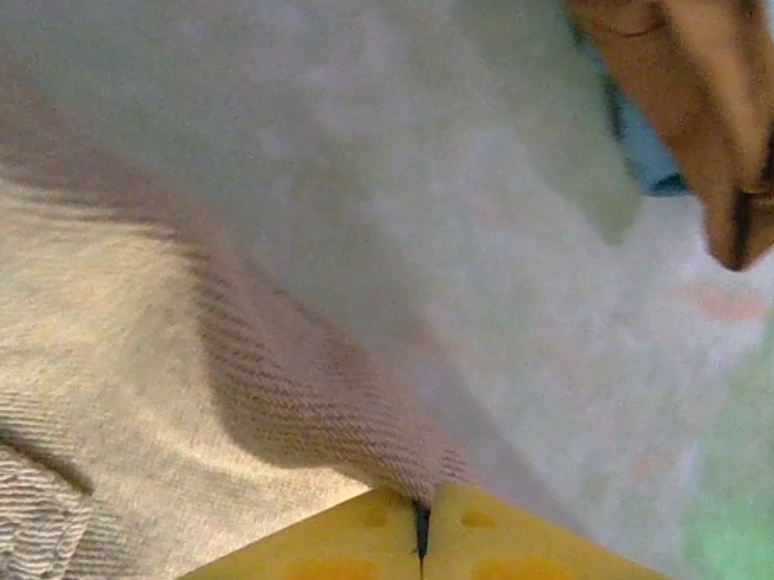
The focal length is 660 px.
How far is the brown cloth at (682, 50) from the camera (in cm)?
13.6
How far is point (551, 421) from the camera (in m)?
0.206
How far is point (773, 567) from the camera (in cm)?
40.9
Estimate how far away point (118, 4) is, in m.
0.101
